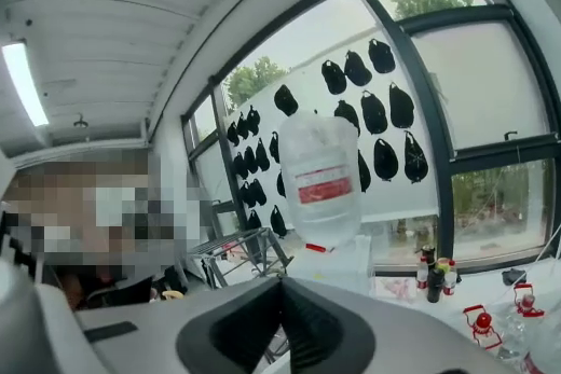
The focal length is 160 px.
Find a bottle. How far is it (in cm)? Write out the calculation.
Location: (323, 178)
Edges: (316, 114), (324, 248)
Apparent size = sqrt((324 - 316)^2 + (248 - 114)^2) = 134 px
True size: about 44.8 cm
Distance from the camera = focal length * true size / apparent size = 160 * 44.8 / 134 = 53.5 cm
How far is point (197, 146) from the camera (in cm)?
194.7
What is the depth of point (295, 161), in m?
0.526
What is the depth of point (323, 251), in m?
0.562
